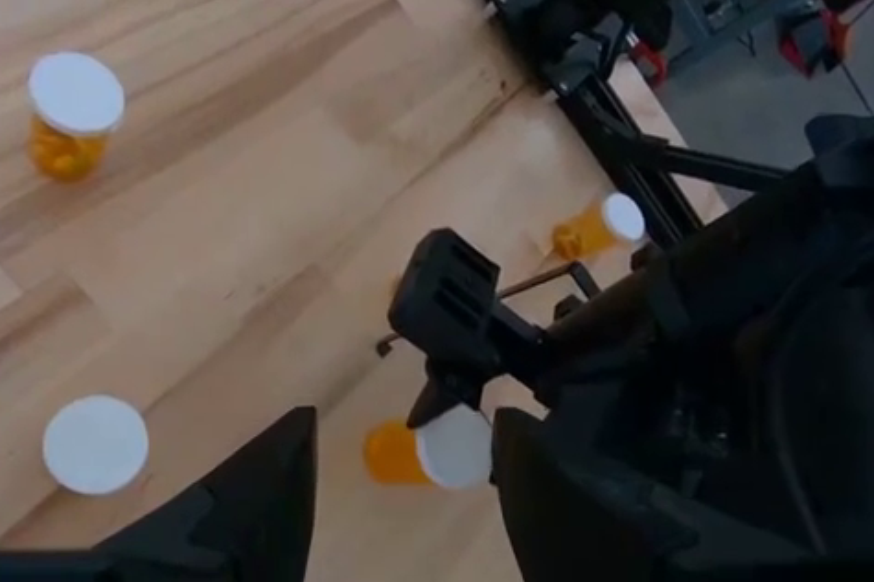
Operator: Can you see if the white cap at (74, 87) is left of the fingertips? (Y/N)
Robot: Y
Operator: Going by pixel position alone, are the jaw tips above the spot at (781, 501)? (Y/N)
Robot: Y.
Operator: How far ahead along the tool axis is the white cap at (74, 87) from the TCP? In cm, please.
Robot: About 24cm.
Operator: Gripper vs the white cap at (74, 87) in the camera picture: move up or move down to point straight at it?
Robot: Looks like up.
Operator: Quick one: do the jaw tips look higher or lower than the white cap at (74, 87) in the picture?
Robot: The jaw tips are lower in the picture.
